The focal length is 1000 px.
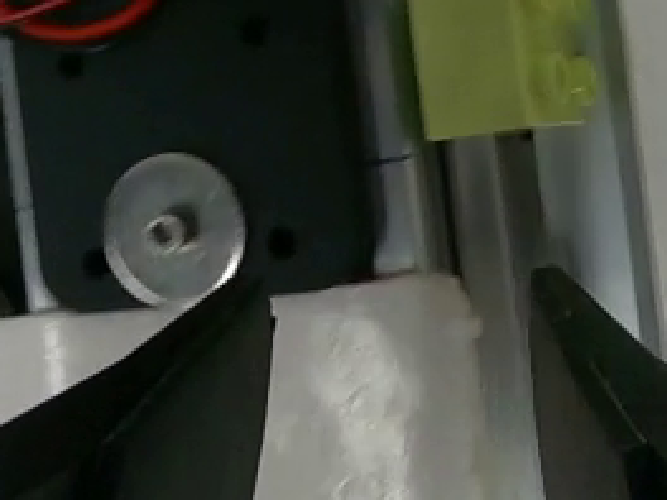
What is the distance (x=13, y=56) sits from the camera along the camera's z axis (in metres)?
0.208

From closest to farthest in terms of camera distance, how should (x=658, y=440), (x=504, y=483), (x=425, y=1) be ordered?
1. (x=658, y=440)
2. (x=425, y=1)
3. (x=504, y=483)

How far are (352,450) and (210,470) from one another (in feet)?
0.277

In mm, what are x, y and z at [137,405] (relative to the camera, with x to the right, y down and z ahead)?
(-18, 14, 97)

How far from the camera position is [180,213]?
196 millimetres

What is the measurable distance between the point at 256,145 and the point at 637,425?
0.117 meters

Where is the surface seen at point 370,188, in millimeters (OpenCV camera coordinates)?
(7, -12, 188)

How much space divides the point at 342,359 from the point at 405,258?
0.075 ft

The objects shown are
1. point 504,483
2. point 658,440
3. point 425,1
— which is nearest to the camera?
point 658,440

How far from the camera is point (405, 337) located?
0.613 ft

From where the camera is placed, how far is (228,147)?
192 mm

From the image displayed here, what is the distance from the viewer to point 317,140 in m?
0.185

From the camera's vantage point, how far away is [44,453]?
0.283 ft

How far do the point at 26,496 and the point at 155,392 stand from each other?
27 mm

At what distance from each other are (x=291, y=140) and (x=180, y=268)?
3.4cm

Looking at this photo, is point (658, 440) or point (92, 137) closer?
point (658, 440)

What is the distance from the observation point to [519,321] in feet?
0.610

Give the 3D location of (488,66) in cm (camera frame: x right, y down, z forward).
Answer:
(2.6, -3.1, 16.5)

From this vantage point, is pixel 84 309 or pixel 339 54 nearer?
pixel 339 54

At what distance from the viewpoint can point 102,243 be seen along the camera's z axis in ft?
0.673

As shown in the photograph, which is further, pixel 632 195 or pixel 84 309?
pixel 84 309

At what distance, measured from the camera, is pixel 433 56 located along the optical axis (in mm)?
169
